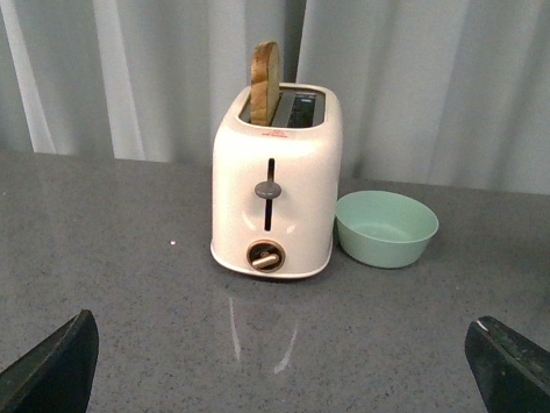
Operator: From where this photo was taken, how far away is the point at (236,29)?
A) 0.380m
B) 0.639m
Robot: B
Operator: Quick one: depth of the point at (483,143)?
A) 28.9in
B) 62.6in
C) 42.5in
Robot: A
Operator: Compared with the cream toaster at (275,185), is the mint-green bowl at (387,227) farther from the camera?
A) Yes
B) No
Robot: A
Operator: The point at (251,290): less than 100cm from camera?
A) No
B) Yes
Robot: B
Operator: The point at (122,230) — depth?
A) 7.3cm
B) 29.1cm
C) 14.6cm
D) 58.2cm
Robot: D
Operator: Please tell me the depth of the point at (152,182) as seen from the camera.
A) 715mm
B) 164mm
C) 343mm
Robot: A
